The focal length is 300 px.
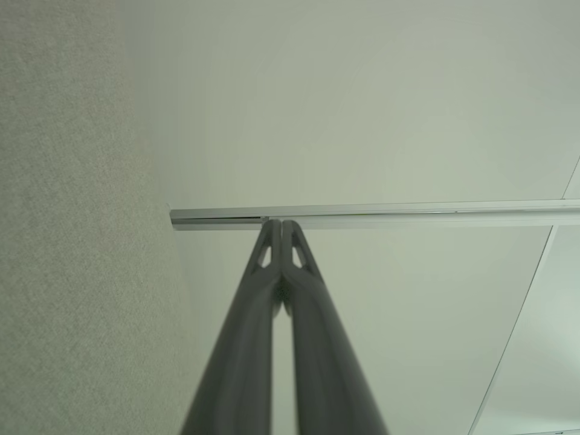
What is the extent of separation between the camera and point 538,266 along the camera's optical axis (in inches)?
28.18

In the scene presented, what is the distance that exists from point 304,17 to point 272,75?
0.108 metres

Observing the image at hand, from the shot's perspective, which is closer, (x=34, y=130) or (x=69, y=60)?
(x=34, y=130)

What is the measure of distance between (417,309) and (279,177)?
0.491 metres

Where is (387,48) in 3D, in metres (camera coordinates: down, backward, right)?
(-0.296, -0.507, 0.171)

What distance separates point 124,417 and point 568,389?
46.65 inches

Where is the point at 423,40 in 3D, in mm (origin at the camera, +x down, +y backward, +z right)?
(-308, -501, 232)

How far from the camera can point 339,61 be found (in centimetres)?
51.8

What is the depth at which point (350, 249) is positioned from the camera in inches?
27.55

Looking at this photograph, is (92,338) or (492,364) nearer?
(92,338)

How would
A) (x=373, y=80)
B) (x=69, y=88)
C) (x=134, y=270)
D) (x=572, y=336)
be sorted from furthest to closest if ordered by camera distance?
(x=572, y=336) → (x=373, y=80) → (x=134, y=270) → (x=69, y=88)

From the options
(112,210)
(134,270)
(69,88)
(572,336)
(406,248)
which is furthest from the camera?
(572,336)

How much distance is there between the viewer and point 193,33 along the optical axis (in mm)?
505

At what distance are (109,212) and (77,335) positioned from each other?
101mm

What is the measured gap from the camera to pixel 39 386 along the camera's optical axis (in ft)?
0.582

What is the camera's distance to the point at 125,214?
0.930 ft

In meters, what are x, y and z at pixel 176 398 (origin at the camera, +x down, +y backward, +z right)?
(0.230, -0.377, -0.145)

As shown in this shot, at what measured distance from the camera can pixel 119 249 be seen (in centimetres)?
27.0

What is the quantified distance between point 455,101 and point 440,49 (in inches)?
3.89

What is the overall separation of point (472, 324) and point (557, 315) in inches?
8.79

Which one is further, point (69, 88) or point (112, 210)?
point (112, 210)

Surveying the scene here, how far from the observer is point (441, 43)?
0.502 meters

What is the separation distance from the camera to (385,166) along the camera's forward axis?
60.5cm
